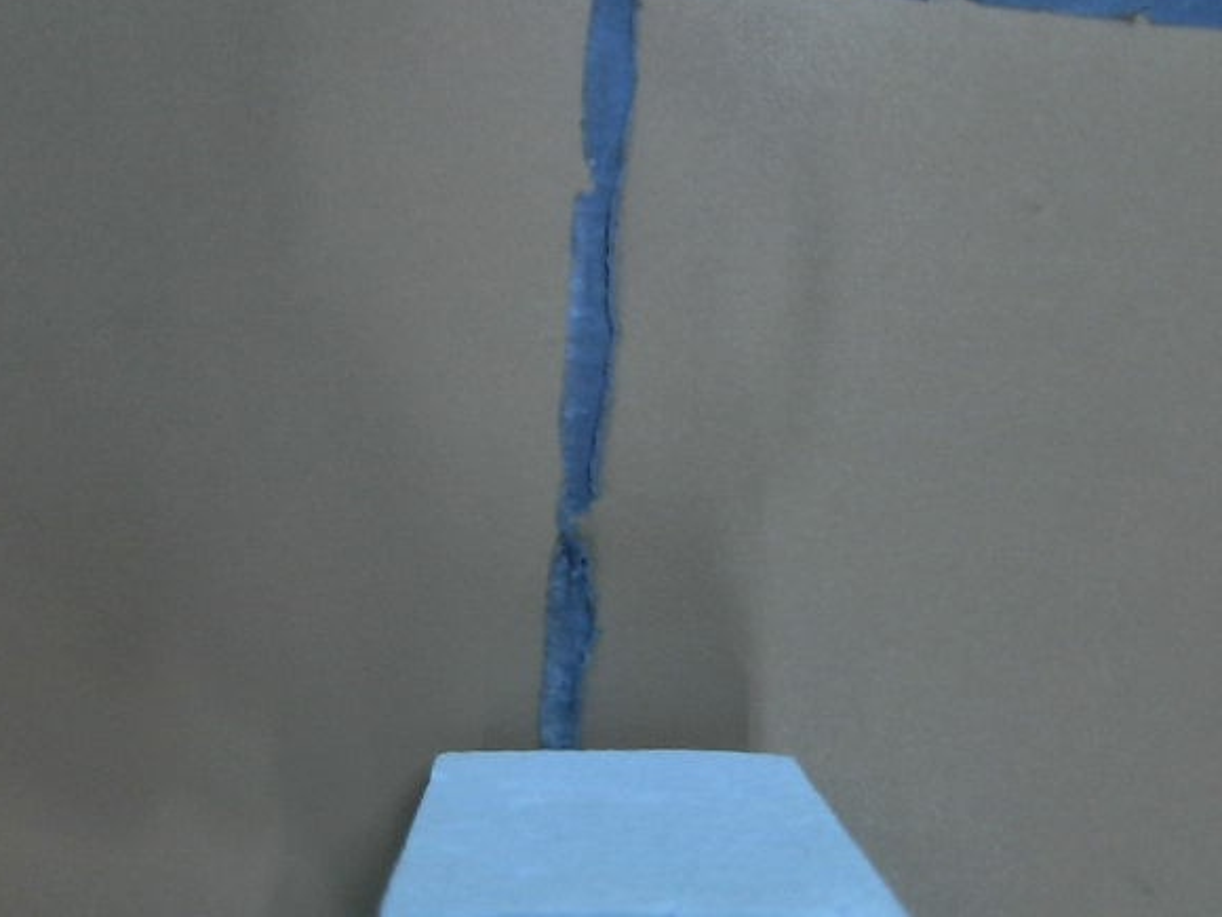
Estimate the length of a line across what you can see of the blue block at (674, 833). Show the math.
True size ≈ 6.1 cm
Edge pixels: (411, 833), (845, 833)
Size in the image = 845 - 411 = 434 px
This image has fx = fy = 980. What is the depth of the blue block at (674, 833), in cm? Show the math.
Distance = focal length · true size / size in the image = 980 · 6.1 / 434 = 13.8 cm
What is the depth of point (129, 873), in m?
0.169
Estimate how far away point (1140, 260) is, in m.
0.188
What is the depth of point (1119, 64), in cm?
18.9
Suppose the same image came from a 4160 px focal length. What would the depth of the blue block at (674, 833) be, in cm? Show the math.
Distance = focal length · true size / size in the image = 4160 · 6.1 / 434 = 58.5 cm
